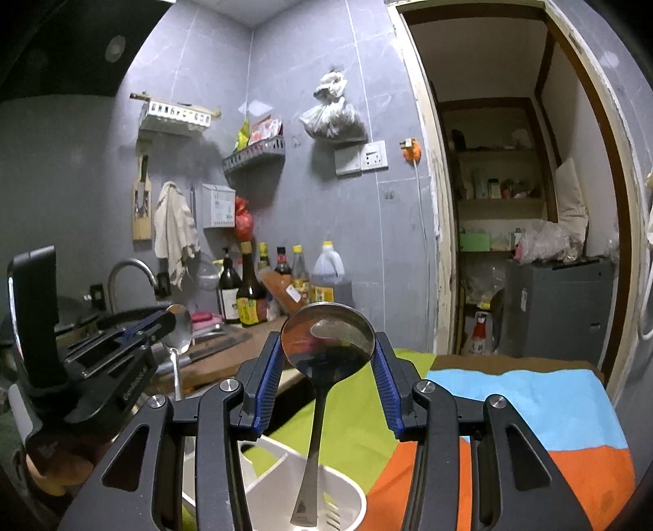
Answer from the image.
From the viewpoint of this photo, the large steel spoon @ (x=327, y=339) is 0.111 metres away.
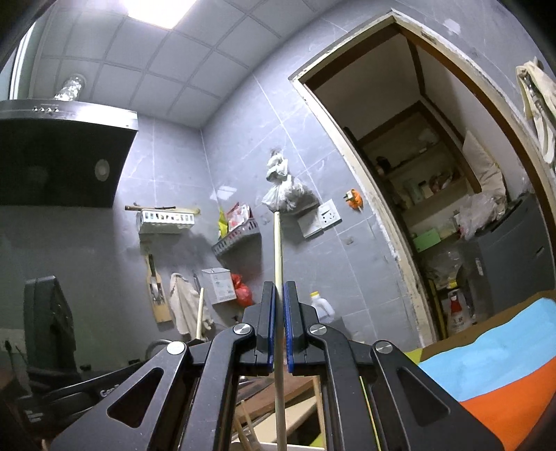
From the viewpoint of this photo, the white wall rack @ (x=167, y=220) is 0.805 metres away.
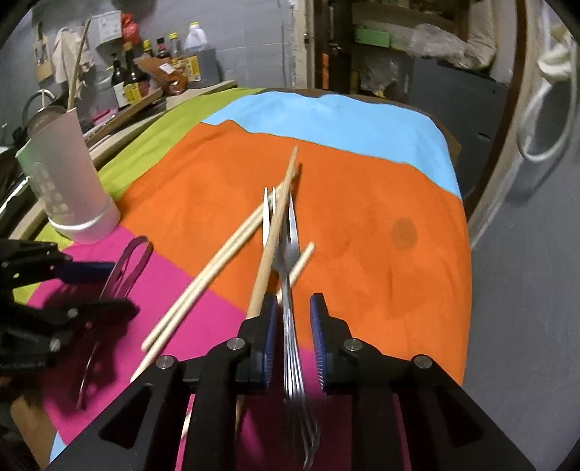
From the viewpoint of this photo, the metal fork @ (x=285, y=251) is 0.154 metres away.
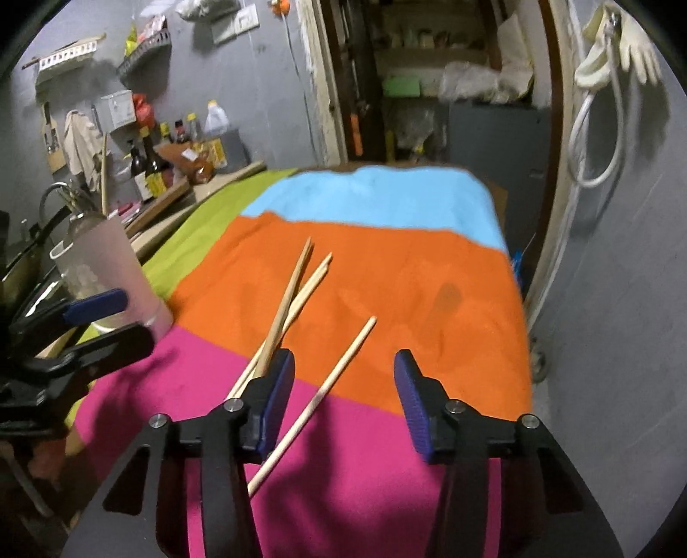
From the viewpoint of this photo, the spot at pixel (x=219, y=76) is 0.575 metres away.
